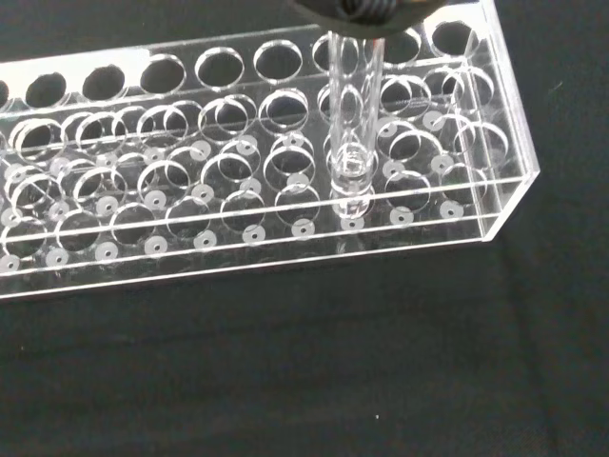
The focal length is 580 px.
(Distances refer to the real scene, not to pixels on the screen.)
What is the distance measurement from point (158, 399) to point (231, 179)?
0.108m

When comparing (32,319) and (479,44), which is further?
(32,319)

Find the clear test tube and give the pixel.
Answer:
[354,114]

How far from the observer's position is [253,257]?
0.926 ft

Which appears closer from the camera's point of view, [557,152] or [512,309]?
[512,309]

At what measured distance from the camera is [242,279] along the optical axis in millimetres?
280

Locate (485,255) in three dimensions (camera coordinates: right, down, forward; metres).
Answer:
(0.084, 0.012, 0.276)

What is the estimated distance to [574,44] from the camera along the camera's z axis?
0.314m

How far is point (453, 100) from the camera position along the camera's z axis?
0.946 ft

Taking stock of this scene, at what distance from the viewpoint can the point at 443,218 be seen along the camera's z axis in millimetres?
280

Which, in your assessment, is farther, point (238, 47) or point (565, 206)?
point (565, 206)

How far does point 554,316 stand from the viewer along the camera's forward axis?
0.264m

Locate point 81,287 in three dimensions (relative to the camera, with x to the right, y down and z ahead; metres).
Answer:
(-0.108, 0.028, 0.281)

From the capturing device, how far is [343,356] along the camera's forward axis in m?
0.264

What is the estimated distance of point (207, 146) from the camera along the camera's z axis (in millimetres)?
294

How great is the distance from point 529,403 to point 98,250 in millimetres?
208

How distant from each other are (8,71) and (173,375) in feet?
0.490

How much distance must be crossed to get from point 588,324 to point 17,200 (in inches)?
10.94
